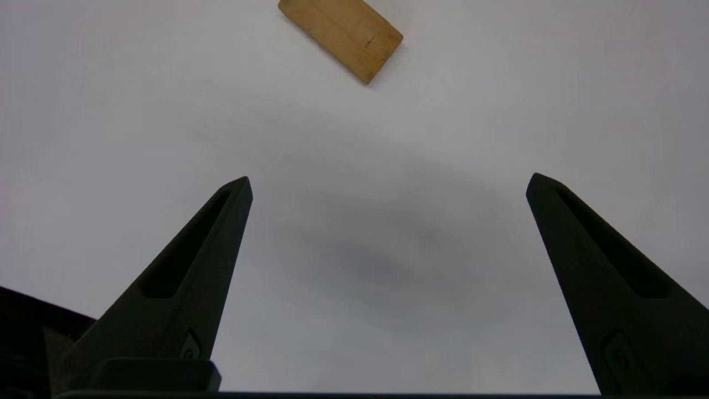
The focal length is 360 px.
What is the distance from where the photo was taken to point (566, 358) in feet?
0.84

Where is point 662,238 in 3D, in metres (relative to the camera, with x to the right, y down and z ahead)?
(0.204, 0.024, 0.236)

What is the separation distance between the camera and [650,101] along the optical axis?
0.22 m

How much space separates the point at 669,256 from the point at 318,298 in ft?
0.78

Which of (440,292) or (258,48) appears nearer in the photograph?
(258,48)

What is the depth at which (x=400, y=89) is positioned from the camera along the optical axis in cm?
21.8

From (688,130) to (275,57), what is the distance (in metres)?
0.26

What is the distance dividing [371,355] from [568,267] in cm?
18.7

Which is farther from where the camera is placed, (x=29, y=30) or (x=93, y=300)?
(x=93, y=300)

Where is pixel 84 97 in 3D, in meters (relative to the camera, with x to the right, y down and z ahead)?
(-0.169, -0.065, 0.221)

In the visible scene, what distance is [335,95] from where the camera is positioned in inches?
8.62

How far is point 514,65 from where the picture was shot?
0.21m

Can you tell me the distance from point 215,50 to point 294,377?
0.23m

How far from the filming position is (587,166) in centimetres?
22.7

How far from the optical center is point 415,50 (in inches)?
8.40

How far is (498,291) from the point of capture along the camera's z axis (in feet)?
0.80

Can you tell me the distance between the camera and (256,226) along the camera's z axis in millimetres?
236

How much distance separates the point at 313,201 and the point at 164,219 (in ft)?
0.33

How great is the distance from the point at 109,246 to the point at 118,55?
0.405ft

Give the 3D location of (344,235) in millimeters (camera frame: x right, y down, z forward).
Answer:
(-8, 22, 237)

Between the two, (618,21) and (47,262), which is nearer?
(618,21)
